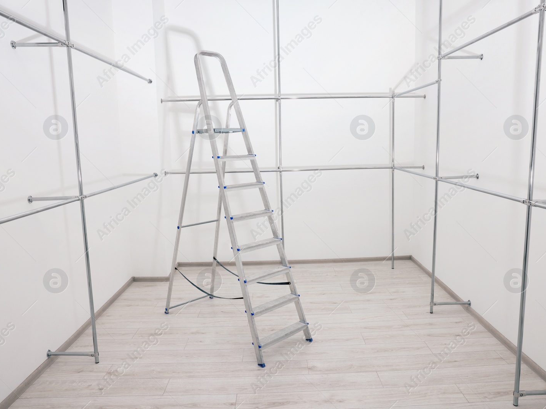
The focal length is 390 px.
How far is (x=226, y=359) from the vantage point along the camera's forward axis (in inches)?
92.2

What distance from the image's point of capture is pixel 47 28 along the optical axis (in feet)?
7.89

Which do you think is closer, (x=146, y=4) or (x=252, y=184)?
(x=252, y=184)

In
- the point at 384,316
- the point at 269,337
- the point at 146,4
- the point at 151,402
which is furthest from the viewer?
the point at 146,4

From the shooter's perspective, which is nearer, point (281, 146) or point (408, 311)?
point (408, 311)

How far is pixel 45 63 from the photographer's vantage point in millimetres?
2321

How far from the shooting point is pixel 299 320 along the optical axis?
275 cm

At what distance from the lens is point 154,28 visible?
3432 millimetres

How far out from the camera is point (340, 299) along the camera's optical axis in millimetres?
3137

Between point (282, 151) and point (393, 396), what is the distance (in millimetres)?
2542

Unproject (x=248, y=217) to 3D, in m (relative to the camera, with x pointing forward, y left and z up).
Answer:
(2.50, 0.16, -0.08)

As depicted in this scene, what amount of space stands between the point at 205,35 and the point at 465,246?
2990 mm

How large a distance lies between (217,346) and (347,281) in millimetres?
1477

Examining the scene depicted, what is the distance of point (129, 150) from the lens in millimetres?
3444

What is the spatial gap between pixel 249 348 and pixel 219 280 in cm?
126

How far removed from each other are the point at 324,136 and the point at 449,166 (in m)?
1.29

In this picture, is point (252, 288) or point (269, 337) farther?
point (252, 288)

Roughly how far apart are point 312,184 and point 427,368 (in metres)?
2.17

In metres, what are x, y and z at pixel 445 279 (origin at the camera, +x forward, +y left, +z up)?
(3.23, -1.46, -0.63)

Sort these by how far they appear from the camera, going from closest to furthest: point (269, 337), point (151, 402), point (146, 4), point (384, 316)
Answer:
1. point (151, 402)
2. point (269, 337)
3. point (384, 316)
4. point (146, 4)

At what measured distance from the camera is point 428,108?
3550 mm

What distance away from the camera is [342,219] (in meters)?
4.01

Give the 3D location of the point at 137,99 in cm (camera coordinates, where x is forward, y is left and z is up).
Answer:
(342, 117, 92)
